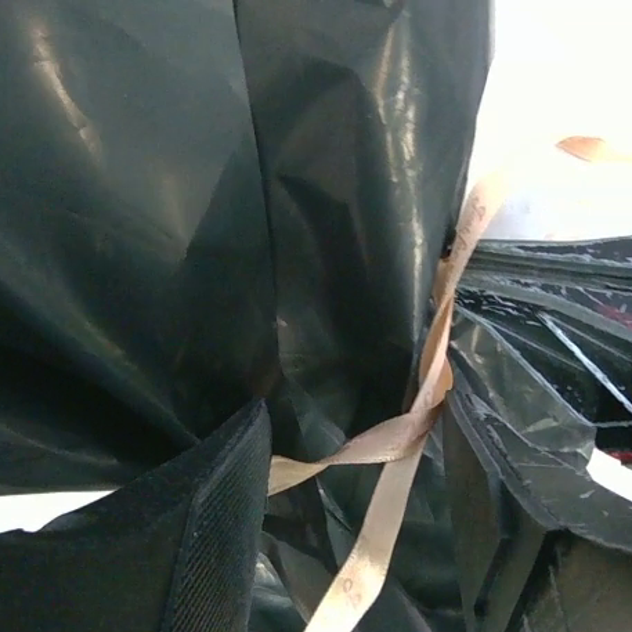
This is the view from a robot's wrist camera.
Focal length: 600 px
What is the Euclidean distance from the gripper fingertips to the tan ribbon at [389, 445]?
17 millimetres
